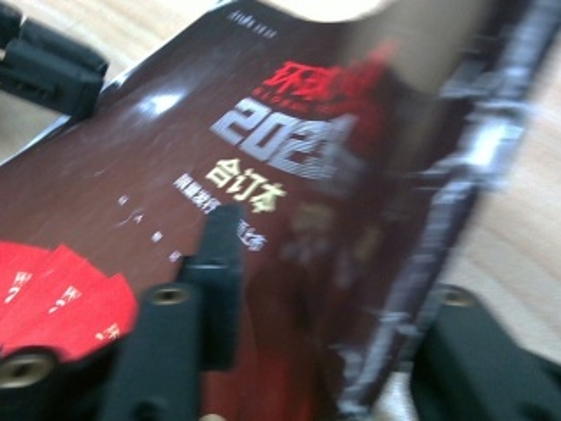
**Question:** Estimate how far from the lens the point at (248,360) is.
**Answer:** 99 mm

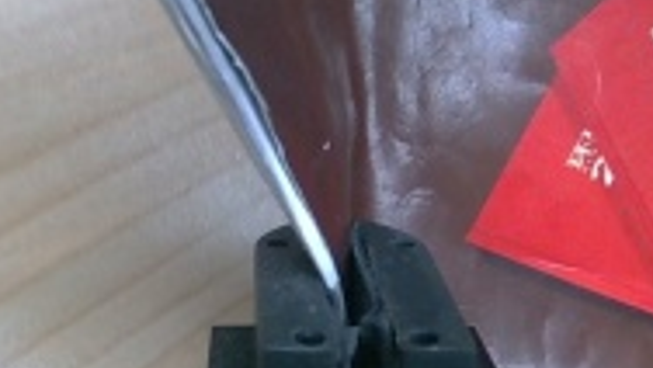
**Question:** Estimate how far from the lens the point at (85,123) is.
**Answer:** 144 mm

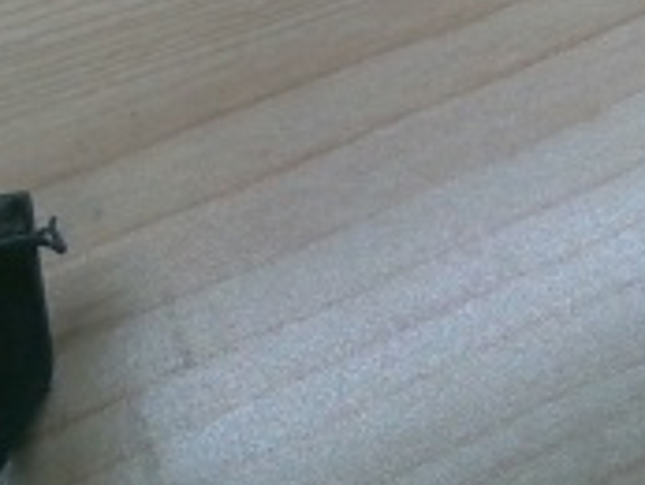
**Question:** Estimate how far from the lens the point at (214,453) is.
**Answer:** 94 mm

